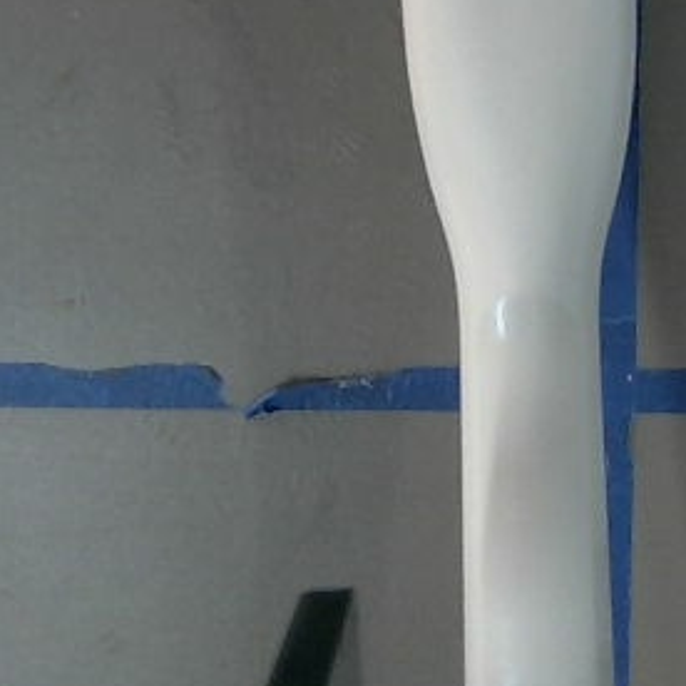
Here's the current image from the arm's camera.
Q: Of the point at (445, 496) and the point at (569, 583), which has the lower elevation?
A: the point at (445, 496)
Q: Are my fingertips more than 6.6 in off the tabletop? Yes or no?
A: no
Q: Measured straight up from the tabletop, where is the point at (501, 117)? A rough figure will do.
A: 2 in
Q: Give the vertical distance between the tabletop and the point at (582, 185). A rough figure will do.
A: 2 in
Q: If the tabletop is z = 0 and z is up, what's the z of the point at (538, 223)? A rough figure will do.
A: 2 in
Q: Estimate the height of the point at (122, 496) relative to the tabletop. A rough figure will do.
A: 0 in
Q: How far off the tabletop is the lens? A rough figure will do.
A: 9 in
